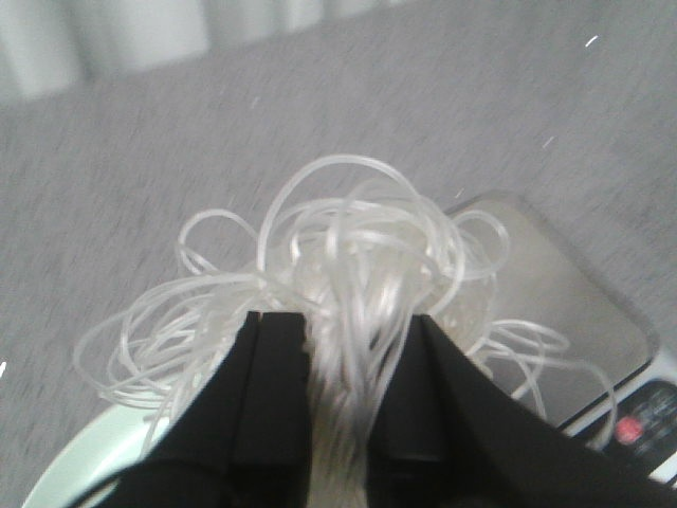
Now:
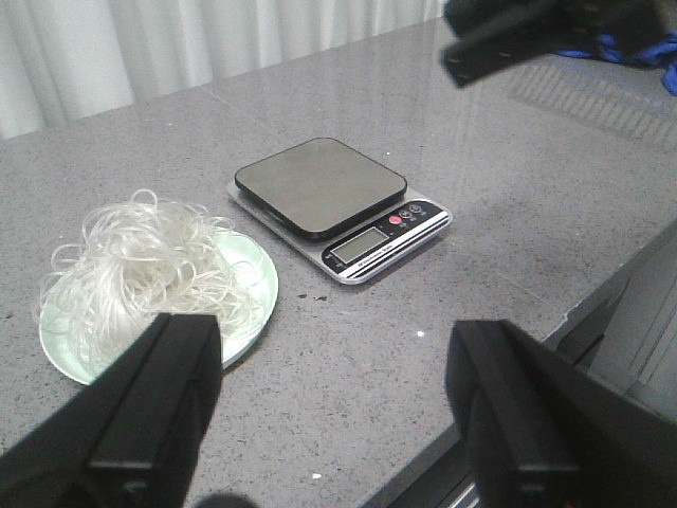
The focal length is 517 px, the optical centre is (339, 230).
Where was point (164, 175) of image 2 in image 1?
[236, 209]
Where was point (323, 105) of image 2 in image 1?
[481, 98]
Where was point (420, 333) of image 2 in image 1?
out of view
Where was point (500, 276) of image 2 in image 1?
out of view
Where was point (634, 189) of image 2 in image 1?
out of view
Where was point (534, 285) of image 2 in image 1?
out of view
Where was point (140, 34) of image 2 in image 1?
out of view
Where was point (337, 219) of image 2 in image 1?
hidden
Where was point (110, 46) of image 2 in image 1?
out of view
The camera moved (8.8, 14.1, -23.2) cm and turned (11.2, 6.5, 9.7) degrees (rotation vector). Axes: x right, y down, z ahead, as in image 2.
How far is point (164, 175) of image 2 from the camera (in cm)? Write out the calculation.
In image 1: (236, 209)
Lens distortion: small
Without the rotation = (236, 209) rotated by (-11.2, -6.5, -9.7) degrees = (178, 335)
Shift in y = 335 − 175 = 160 px
Pixels from centre = 335 − 230 = 105 px
Depth = (focal length × move down − pixels from centre × move ahead) / shift = (517 × 14.1 − 105 × (-23.2)) / 160 = (7289.7 − (-2436)) / 160 = 9725.7 / 160 = 60.8 cm
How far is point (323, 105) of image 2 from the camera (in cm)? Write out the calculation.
In image 1: (481, 98)
Lens distortion: small
Without the rotation = (481, 98) rotated by (-11.2, -6.5, -9.7) degrees = (402, 187)
Shift in y = 187 − 105 = 82 px
Pixels from centre = 187 − 230 = -43 px
Depth = (focal length × move down − pixels from centre × move ahead) / shift = (517 × 14.1 − (-43) × (-23.2)) / 82 = (7289.7 − 997.6) / 82 = 6292.1 / 82 = 76.7 cm
